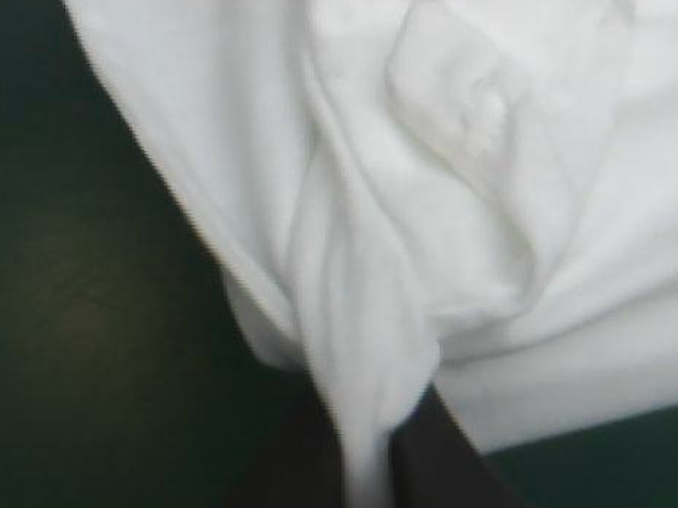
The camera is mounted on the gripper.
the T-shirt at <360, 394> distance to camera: 10 centimetres
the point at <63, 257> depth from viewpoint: 18 centimetres
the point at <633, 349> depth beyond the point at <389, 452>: 6 centimetres
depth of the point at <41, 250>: 18 centimetres
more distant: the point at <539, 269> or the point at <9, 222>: the point at <9, 222>
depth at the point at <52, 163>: 18 centimetres
